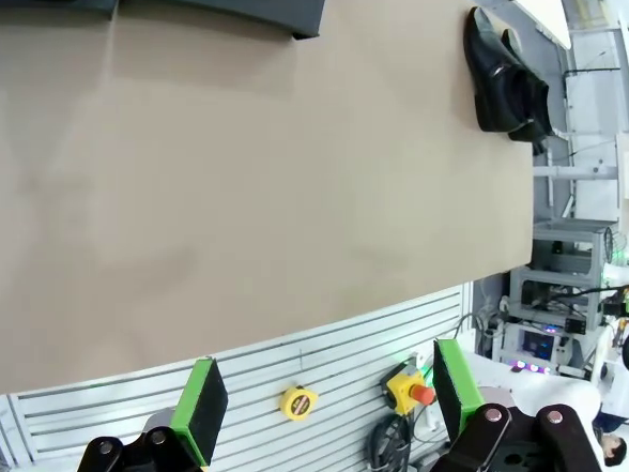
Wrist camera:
Tell me if the low flat black stand @ x=236, y=2 is farther away than point x=78, y=412. Answer yes or no. No.
From the camera, how far is point x=143, y=150? Tell me briefly. Roughly 0.363 m.
Based on this photo, what's the distance between the low flat black stand @ x=236, y=2 and point x=570, y=10? Answer in a sentence. It comes to 4.351 m.
Determine whether point x=64, y=458 is positioned at a distance of less than 1 m from the camera. Answer yes or no. Yes.
